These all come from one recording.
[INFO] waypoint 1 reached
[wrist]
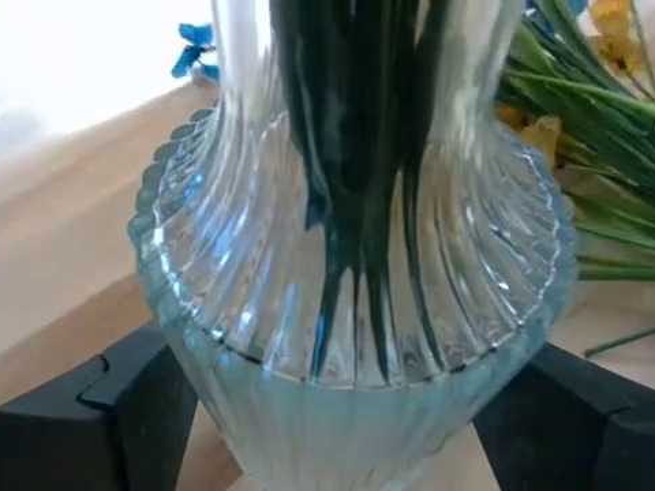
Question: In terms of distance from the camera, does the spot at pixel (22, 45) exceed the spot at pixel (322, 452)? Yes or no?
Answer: yes

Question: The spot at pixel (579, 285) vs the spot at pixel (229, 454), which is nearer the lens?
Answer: The closer one is the spot at pixel (229, 454).

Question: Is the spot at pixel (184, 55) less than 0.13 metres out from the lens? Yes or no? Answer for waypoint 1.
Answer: no

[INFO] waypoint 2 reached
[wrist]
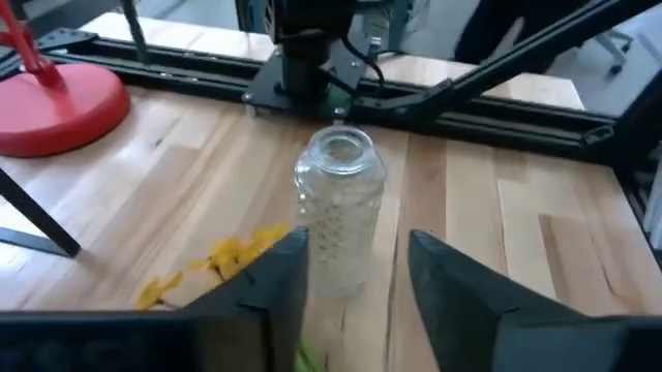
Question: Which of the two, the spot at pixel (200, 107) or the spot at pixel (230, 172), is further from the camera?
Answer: That would be the spot at pixel (200, 107).

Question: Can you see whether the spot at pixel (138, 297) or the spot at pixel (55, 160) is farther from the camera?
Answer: The farther one is the spot at pixel (55, 160).

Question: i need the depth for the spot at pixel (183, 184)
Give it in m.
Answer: About 0.34 metres from the camera.

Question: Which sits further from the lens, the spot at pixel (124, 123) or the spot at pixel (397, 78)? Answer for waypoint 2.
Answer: The spot at pixel (397, 78) is deeper.

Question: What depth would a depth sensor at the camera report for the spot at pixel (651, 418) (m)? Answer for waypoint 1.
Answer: Approximately 0.06 metres.

